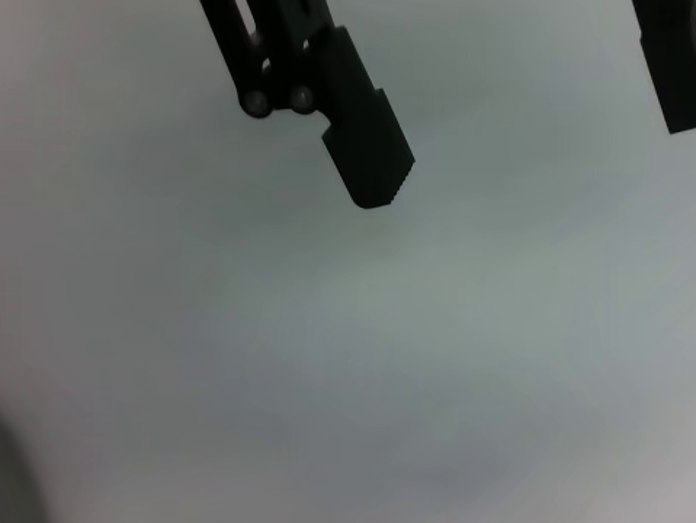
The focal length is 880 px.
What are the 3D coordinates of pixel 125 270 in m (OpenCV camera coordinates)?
(-0.061, 0.003, 0.243)

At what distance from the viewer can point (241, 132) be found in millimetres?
248

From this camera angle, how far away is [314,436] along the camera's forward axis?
225 mm

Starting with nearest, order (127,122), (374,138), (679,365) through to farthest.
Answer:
(374,138) → (679,365) → (127,122)

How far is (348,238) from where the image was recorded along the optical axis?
0.236m

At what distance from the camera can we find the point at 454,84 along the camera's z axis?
0.242 m

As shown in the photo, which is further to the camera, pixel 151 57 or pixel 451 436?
pixel 151 57

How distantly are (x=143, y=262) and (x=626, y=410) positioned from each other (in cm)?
13.2

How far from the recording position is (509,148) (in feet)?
0.771

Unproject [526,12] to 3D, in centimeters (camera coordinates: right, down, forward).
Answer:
(4.9, -6.9, 24.3)

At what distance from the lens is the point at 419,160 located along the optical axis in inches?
9.37

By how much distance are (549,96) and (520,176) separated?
0.93 inches

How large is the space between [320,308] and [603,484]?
0.082 meters

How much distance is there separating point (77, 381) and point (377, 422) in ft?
0.265

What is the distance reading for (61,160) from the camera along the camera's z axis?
0.835 ft

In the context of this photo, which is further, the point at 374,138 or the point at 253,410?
the point at 253,410

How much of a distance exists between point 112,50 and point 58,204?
0.159 ft

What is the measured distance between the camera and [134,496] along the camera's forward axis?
22.8 centimetres

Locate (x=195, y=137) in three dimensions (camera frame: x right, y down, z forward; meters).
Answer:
(-0.043, -0.035, 0.250)

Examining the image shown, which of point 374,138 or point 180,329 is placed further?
point 180,329

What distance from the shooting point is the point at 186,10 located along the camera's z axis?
26.0 centimetres

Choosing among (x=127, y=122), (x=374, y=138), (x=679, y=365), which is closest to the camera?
(x=374, y=138)

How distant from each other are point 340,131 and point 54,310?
0.119 metres
